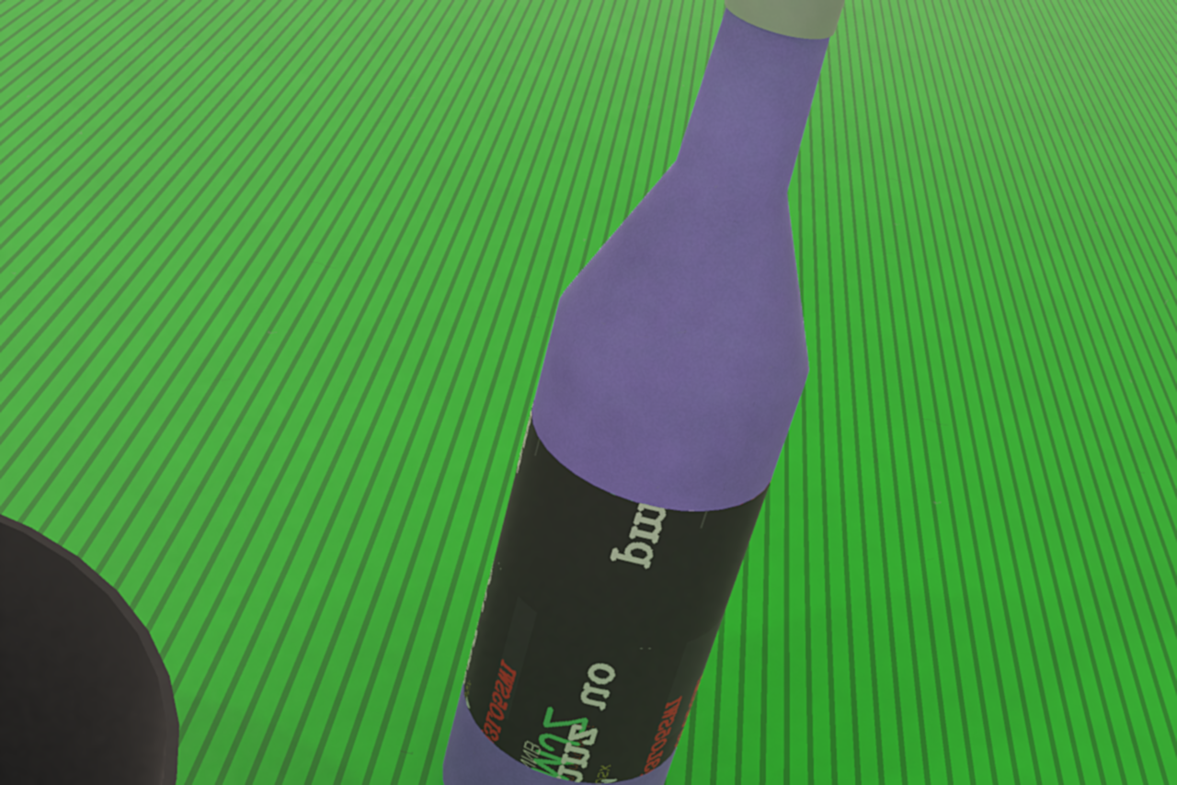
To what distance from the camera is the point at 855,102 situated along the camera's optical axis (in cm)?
126.2

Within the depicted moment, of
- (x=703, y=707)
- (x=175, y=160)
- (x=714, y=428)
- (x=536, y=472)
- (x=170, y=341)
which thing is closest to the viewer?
(x=714, y=428)

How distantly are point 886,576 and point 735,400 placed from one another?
305mm

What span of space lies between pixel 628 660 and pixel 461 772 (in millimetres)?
88

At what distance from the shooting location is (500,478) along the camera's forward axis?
0.715 metres

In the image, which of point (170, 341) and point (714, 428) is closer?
point (714, 428)

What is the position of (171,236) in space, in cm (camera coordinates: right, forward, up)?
(-21.6, 83.2, 8.1)

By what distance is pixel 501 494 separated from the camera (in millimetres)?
705

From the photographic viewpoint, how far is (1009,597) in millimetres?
728

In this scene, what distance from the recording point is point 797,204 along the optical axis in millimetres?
1060

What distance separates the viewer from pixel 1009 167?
3.988 ft

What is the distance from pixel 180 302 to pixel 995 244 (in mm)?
563

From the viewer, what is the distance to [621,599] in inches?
18.63

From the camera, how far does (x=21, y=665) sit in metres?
0.459

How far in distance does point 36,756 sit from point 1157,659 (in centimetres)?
48.1

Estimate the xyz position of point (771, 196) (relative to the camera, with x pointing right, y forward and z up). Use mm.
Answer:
(50, 433, 53)

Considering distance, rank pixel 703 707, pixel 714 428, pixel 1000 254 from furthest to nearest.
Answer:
1. pixel 1000 254
2. pixel 703 707
3. pixel 714 428

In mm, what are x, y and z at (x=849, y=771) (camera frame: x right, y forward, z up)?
(98, 605, -143)

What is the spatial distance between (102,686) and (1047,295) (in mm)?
742

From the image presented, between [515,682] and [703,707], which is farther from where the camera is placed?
[703,707]

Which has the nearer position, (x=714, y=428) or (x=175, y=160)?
(x=714, y=428)

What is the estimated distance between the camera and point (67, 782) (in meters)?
0.465

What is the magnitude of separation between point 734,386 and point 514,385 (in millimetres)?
354
